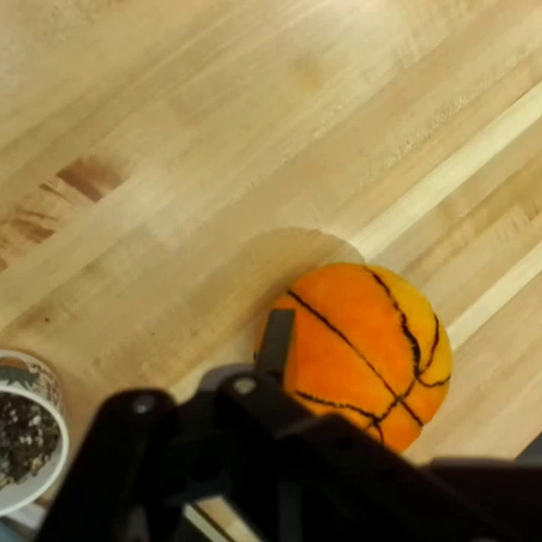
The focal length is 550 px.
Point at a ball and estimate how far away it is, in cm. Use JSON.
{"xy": [369, 354], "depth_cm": 33.8}
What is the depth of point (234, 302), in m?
0.392
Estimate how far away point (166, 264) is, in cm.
36.4
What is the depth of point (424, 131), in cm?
42.2
